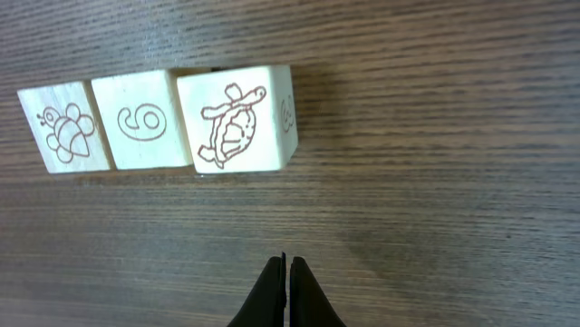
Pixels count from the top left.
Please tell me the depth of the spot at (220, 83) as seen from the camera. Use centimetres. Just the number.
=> 8.4
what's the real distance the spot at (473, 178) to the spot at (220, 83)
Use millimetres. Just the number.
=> 96
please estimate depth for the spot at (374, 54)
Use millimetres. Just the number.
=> 101
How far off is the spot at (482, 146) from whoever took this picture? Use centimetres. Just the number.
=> 10.4
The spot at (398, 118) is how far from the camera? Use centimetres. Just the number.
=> 10.7
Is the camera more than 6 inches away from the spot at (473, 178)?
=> no
